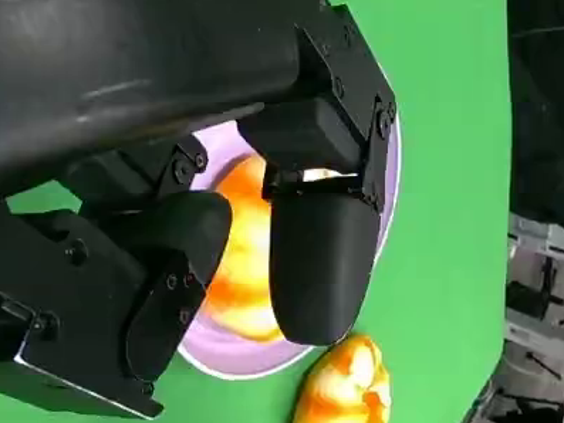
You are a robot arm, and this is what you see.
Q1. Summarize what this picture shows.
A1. A black robotic gripper hovers over a pale purple plate holding an orange and cream bread-like item, with a similar item beside it on a green surface.

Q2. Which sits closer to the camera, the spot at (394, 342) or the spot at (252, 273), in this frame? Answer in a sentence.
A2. It looks like the spot at (252, 273) is nearer.

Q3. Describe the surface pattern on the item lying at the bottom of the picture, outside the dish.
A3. It has blotchy orange and pale cream streaks.

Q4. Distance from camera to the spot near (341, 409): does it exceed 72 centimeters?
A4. Nope.

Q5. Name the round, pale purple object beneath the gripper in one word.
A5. Plate

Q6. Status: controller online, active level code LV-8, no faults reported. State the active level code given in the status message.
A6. The active level code is LV-8.

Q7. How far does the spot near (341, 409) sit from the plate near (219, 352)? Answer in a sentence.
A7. My estimate is 13.2 centimeters.

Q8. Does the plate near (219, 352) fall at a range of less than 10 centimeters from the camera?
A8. Nope.

